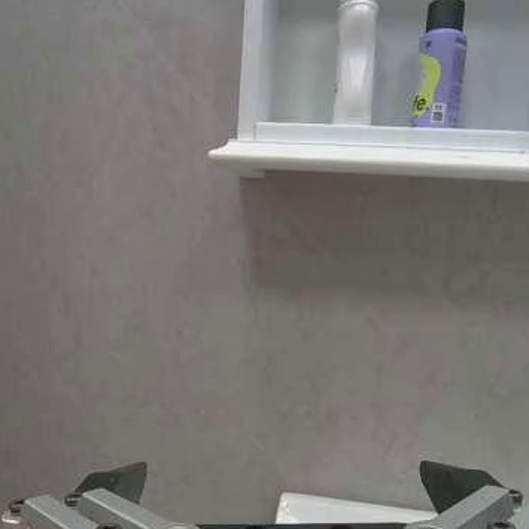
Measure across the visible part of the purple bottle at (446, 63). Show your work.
True size ≈ 4.0 cm
Opposite edges: (421, 61), (464, 65)
Size in the image = sqrt((464 - 421)^2 + (65 - 61)^2) = 43 px
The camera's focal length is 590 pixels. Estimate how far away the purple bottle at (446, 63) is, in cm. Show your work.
Depth = focal length * true size / size in the image = 590 * 4.0 / 43 = 54.9 cm
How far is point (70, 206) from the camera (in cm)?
69.0
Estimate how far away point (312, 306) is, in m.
0.657
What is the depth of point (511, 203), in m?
0.601
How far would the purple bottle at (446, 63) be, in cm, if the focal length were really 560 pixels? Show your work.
Depth = focal length * true size / size in the image = 560 * 4.0 / 43 = 52.1 cm
